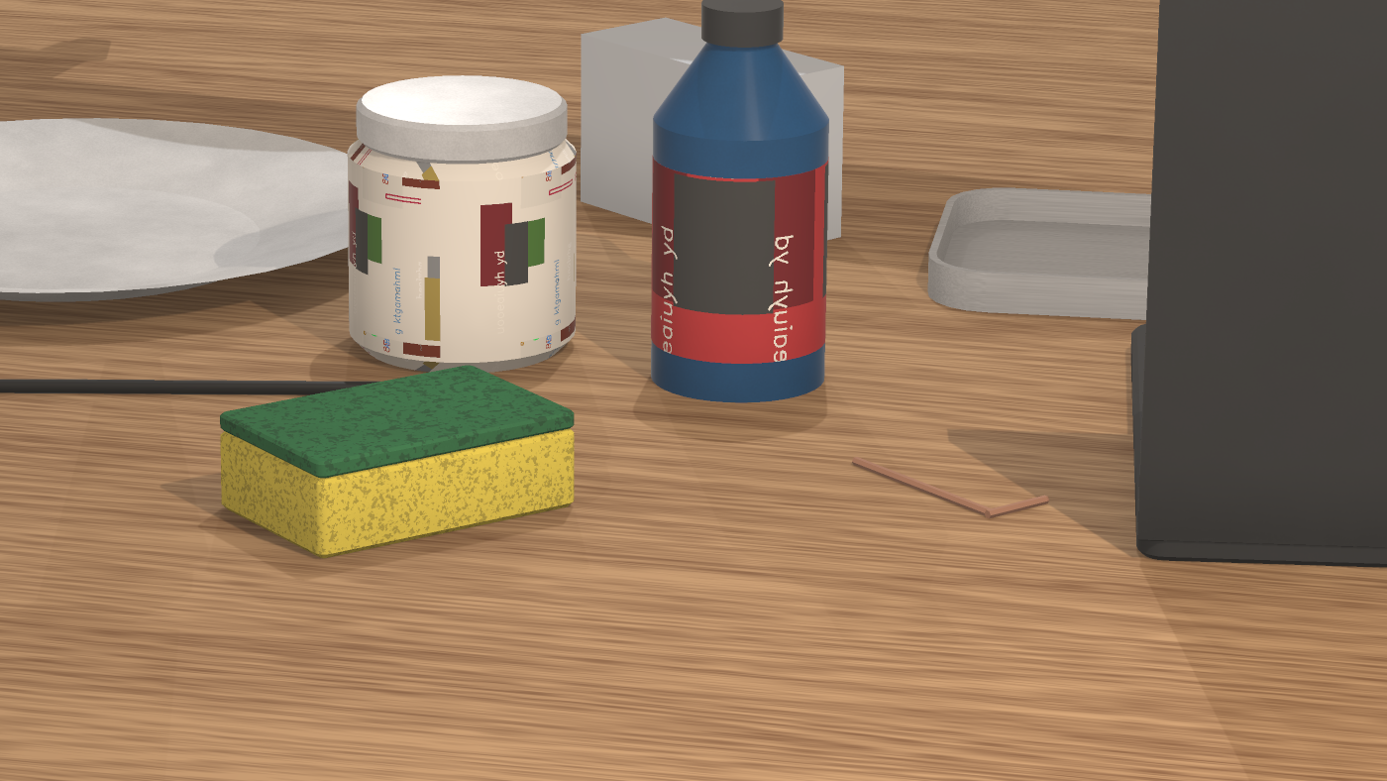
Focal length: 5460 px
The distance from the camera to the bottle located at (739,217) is 1.98 metres.
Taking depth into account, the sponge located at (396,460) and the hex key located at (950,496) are 0.20 metres apart.
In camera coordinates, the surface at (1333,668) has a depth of 1.74 metres.
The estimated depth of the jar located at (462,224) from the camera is 2.01 metres.
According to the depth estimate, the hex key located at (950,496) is 1.89 metres from the camera.
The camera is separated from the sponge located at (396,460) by 1.84 metres.
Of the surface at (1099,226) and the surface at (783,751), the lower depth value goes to the surface at (783,751).
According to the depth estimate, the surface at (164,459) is 1.93 metres from the camera.
